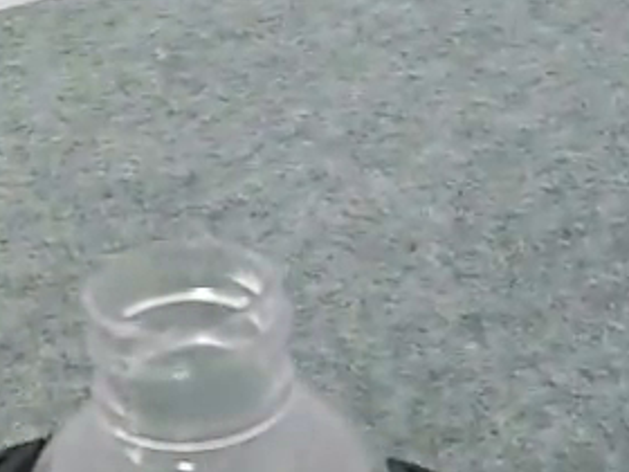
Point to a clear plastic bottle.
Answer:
(187, 405)

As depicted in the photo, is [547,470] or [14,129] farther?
[14,129]

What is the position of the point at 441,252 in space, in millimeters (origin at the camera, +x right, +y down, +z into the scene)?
(39, 5, 320)

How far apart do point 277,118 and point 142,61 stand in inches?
2.50

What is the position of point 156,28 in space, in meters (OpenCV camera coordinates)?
(-0.064, -0.084, 0.407)

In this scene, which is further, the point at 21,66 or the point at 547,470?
the point at 21,66

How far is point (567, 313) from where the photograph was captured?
0.302m

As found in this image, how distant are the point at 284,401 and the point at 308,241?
209 millimetres

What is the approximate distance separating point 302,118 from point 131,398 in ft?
0.867

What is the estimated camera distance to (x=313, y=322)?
30.0 centimetres

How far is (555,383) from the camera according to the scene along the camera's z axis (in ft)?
0.933

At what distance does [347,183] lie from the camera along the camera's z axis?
343mm

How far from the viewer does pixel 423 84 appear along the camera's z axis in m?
0.381

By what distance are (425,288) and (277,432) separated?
198 millimetres

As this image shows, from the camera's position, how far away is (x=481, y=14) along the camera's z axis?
41.3 cm

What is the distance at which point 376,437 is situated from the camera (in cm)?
27.2

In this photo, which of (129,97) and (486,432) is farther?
(129,97)

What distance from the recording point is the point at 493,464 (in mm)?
266
